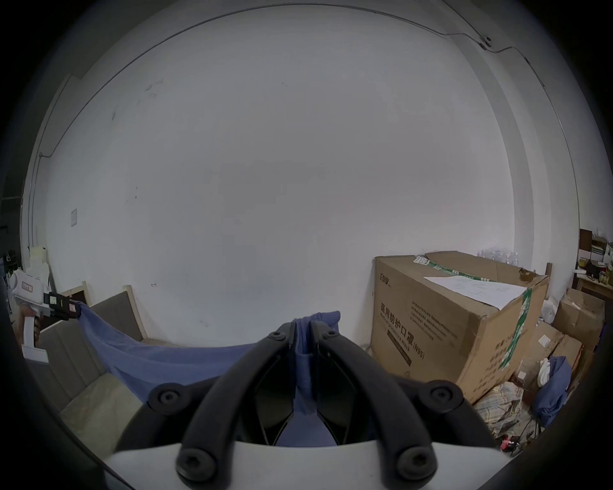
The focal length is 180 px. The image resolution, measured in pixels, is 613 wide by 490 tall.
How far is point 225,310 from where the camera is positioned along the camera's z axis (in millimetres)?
828

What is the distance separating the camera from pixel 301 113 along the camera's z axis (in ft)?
2.279

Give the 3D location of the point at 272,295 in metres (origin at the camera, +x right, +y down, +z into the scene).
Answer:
(-0.160, 0.233, 0.815)

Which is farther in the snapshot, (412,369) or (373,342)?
(373,342)

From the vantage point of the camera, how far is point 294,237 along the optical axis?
77.7 centimetres

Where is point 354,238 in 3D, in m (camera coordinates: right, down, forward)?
(0.211, -0.032, 0.775)

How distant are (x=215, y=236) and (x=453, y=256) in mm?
1109

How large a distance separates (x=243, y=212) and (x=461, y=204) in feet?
3.660

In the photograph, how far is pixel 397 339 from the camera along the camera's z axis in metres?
0.560

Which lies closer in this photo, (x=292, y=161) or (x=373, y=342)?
(x=292, y=161)

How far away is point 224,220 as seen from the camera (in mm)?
768

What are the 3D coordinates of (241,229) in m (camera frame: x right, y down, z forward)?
(-0.289, -0.072, 0.774)

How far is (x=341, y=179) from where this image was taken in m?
0.737

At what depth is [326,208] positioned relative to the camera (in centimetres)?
75.8

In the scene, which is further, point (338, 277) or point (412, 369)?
point (338, 277)

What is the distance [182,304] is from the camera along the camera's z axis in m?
0.830

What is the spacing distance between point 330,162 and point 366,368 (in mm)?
787

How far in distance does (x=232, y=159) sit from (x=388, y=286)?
87.4 centimetres

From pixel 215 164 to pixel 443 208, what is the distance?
1130 millimetres

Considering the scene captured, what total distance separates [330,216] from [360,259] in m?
0.233

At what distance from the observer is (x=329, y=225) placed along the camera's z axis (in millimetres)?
769
